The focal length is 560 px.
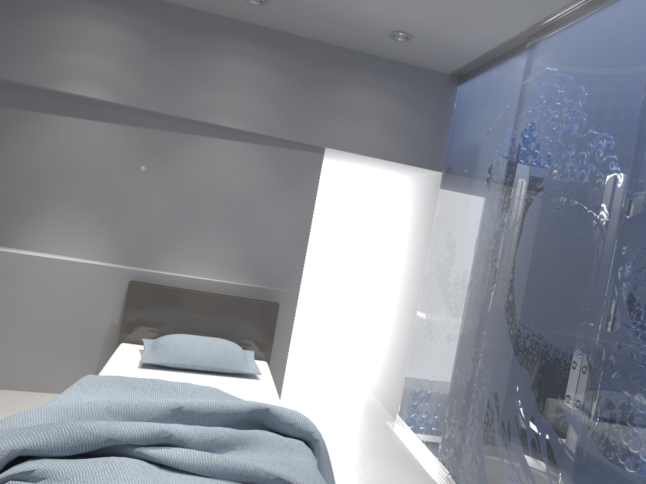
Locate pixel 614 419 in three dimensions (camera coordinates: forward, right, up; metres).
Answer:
(2.13, 1.11, -0.68)

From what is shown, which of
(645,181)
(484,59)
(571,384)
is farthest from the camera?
(484,59)

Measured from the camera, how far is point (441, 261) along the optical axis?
407 centimetres

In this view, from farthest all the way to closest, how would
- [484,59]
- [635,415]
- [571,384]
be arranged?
[484,59]
[571,384]
[635,415]

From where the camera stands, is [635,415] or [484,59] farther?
[484,59]

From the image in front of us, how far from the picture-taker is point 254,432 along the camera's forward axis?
2310mm

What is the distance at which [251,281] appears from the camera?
4124 mm

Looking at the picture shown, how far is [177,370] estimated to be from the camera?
3297 millimetres

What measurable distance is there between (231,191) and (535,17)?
7.42ft

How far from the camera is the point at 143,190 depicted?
3.95 meters

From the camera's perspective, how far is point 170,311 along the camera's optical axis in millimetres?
3805

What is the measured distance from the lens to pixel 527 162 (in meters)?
3.10

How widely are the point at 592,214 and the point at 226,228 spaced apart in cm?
247

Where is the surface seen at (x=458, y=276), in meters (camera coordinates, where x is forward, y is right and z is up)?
(3.75, 0.91, -0.23)

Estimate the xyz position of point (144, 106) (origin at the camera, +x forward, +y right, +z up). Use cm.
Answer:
(385, -123, 93)

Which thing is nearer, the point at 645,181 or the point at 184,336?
the point at 645,181

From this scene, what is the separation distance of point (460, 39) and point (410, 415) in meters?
2.65

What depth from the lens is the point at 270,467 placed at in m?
2.00

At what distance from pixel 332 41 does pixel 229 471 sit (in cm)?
310

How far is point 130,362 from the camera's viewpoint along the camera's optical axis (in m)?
3.31

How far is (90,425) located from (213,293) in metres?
2.01

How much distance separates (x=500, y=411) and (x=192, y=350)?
1792 millimetres

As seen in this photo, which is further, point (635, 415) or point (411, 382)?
point (411, 382)
